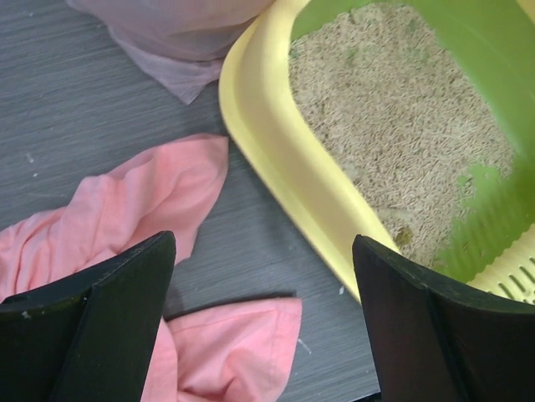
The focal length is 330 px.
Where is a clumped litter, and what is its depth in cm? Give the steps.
Location: (383, 95)
Endpoints: (330, 23), (460, 199)
Span in the image = sqrt((460 - 330)^2 + (199 - 23)^2) = 219 px
Physical span ≈ 23.3 cm
Distance = focal length * physical span / span in the image = 330 * 23.3 / 219 = 35.1 cm
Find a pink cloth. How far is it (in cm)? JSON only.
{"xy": [227, 353], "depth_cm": 31.9}
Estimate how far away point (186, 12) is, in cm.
21.3
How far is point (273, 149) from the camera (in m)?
0.253
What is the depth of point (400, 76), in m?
0.350
